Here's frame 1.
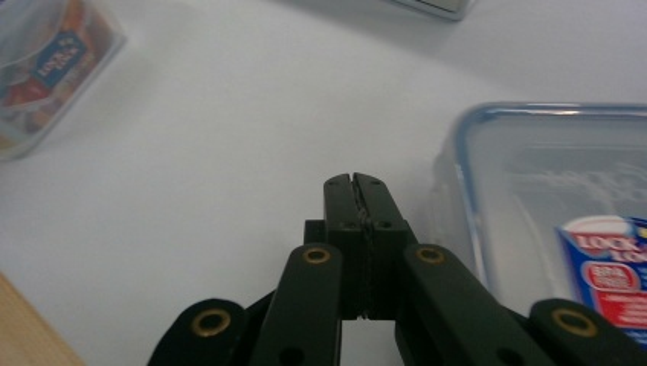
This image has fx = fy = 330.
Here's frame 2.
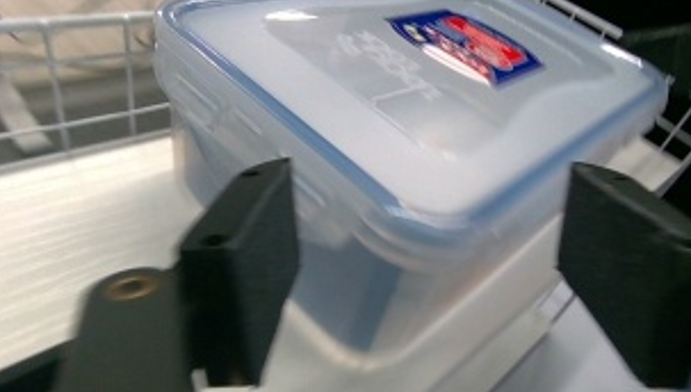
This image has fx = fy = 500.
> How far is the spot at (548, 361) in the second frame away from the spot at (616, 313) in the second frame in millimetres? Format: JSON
{"answer_mm": 379}
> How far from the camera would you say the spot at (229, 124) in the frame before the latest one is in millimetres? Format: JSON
{"answer_mm": 194}
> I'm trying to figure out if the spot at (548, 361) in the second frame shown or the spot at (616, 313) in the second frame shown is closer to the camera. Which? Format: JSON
{"answer": "spot at (616, 313) in the second frame shown"}
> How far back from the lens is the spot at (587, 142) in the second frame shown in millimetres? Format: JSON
{"answer_mm": 167}
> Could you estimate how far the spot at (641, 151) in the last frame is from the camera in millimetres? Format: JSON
{"answer_mm": 319}
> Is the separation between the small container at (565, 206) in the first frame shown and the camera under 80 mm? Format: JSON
{"answer": false}
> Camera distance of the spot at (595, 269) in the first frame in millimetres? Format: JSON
{"answer_mm": 143}
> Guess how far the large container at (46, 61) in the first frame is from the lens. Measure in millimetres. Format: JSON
{"answer_mm": 186}
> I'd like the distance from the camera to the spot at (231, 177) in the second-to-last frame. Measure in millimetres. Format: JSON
{"answer_mm": 178}
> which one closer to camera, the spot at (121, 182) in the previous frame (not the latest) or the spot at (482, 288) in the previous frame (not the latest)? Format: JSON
{"answer": "spot at (482, 288) in the previous frame (not the latest)"}
